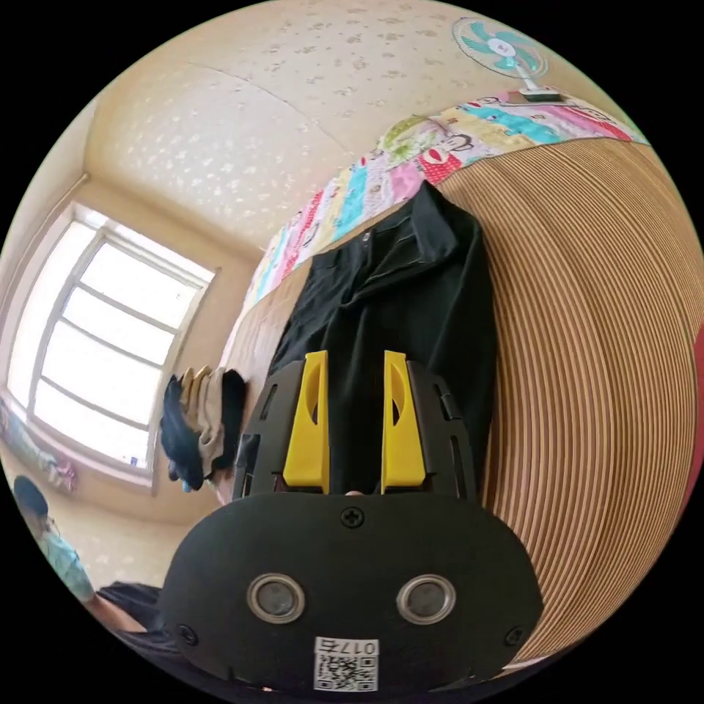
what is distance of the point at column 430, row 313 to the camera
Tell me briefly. The point at column 430, row 313 has a depth from the camera of 27.8 cm.
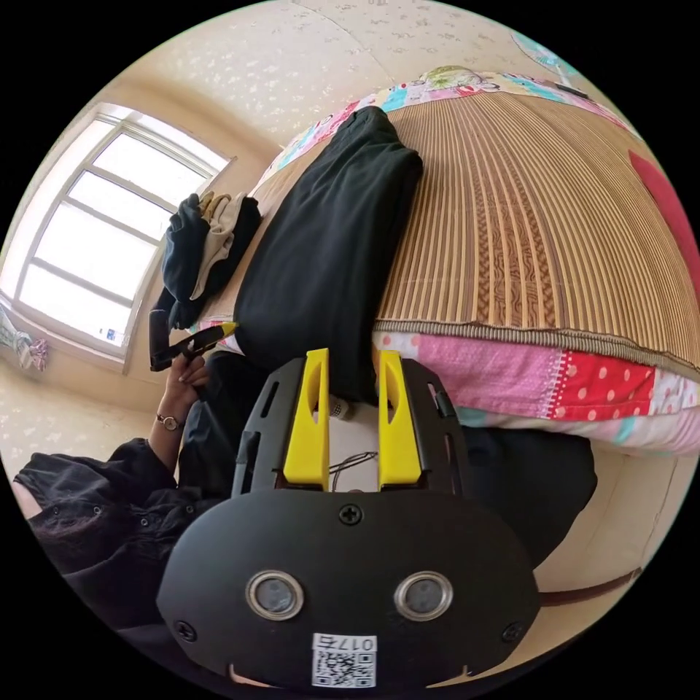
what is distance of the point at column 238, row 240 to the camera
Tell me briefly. The point at column 238, row 240 has a depth from the camera of 55.9 cm.
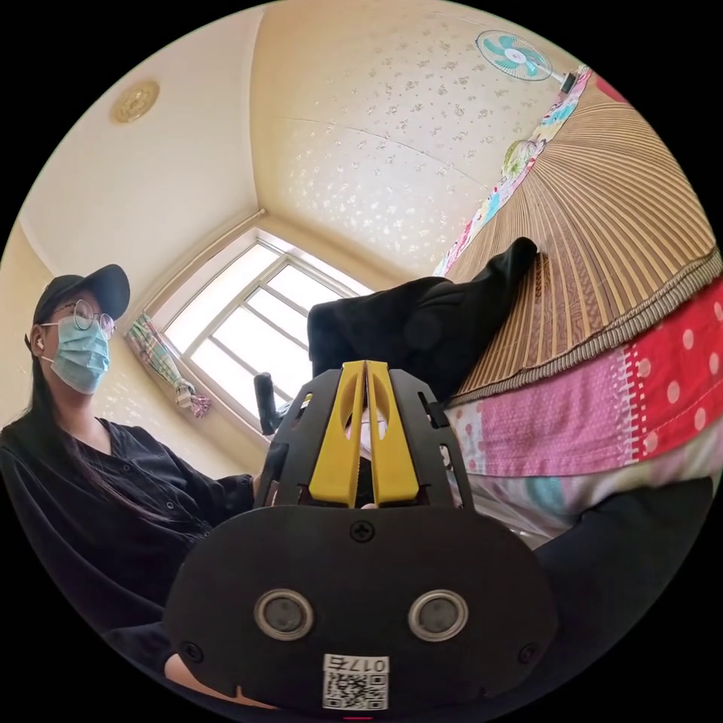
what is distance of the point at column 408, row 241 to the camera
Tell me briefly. The point at column 408, row 241 has a depth from the camera of 196.2 cm.
